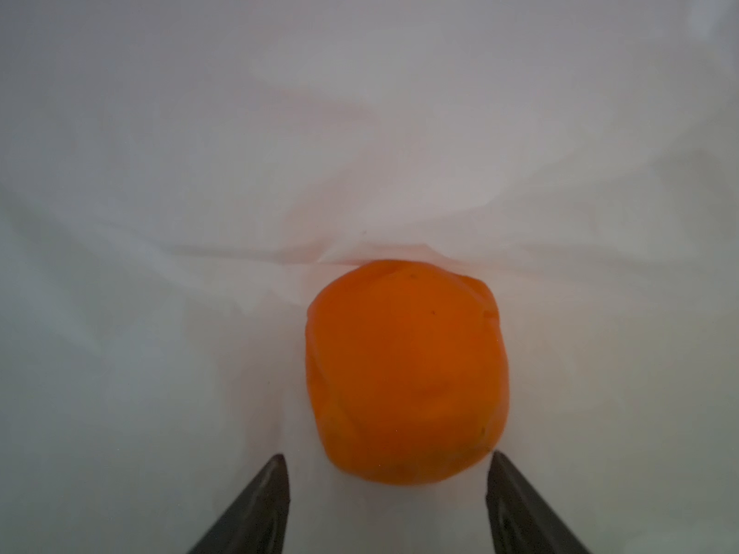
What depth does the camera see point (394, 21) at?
26.3 cm
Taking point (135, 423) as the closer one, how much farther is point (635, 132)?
10.7 cm
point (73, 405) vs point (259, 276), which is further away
point (259, 276)
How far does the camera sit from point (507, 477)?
7.5 cm
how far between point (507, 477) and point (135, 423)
13.4 cm
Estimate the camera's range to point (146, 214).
18.1 cm
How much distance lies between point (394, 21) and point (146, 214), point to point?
23.2 cm
